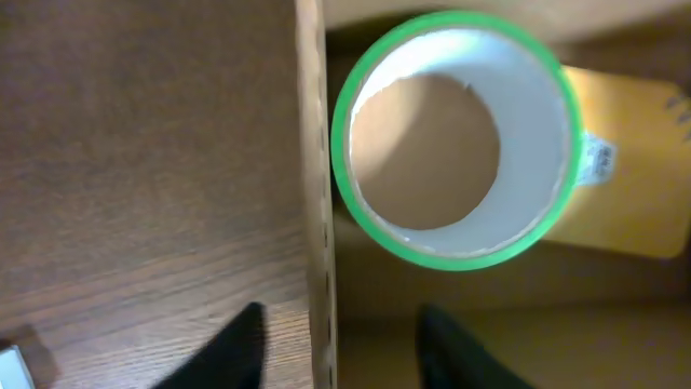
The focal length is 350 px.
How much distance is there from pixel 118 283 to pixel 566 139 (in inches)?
8.21

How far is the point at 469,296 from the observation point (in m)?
0.176

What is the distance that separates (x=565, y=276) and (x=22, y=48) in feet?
0.949

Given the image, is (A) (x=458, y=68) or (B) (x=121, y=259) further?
(B) (x=121, y=259)

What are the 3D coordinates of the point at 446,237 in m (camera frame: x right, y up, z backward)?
(0.042, -0.018, -0.147)

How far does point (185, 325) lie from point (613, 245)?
21.1 centimetres

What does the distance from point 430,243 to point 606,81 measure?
116 mm

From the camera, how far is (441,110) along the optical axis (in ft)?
0.556

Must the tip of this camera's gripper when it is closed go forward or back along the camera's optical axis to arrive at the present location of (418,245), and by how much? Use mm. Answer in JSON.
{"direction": "forward", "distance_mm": 24}

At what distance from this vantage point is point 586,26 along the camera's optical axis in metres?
0.165

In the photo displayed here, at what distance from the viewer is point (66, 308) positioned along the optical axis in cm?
17.3

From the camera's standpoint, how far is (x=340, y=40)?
150 millimetres

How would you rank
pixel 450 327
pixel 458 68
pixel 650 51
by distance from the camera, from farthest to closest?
pixel 650 51 → pixel 458 68 → pixel 450 327

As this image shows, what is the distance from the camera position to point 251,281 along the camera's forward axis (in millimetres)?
175

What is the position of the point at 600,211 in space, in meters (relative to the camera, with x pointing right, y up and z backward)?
(0.117, -0.007, -0.160)

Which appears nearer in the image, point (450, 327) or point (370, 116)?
point (450, 327)

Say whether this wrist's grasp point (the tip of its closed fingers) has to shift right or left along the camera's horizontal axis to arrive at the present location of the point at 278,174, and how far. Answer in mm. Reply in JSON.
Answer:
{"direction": "left", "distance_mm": 33}

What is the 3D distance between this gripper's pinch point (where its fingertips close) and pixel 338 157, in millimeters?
51

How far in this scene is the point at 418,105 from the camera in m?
0.170

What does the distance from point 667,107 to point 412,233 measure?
131 mm

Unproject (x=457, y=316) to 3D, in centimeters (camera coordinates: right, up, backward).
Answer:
(5.5, -6.0, -17.4)

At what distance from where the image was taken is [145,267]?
17.3 cm

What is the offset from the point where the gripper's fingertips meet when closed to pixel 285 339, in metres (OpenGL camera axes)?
(-0.030, -0.039, -0.081)

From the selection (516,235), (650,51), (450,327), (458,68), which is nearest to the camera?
(450,327)

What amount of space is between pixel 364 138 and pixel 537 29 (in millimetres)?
95

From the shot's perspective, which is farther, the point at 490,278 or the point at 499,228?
the point at 490,278

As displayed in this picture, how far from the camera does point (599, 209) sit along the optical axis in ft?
0.525
